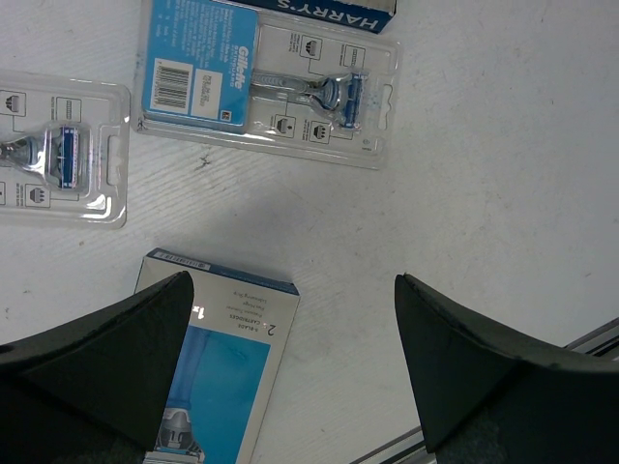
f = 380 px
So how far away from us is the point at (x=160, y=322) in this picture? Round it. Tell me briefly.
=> The point at (x=160, y=322) is at a depth of 12 cm.
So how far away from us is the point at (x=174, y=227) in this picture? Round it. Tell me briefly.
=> The point at (x=174, y=227) is at a depth of 29 cm.
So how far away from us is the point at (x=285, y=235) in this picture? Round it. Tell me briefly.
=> The point at (x=285, y=235) is at a depth of 30 cm.
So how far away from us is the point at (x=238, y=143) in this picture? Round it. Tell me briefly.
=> The point at (x=238, y=143) is at a depth of 29 cm.
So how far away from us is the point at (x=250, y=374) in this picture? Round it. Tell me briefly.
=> The point at (x=250, y=374) is at a depth of 27 cm.
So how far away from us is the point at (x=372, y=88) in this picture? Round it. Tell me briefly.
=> The point at (x=372, y=88) is at a depth of 30 cm.
